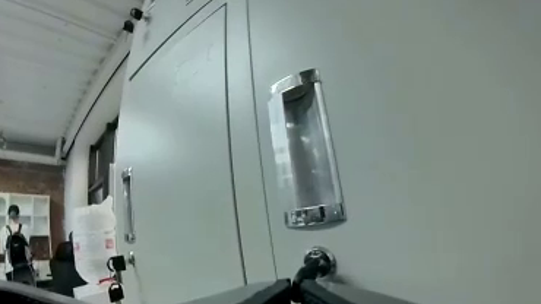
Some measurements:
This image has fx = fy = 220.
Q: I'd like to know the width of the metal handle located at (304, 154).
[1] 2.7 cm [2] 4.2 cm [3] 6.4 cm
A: 2
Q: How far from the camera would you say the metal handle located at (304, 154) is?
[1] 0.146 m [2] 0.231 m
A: 1
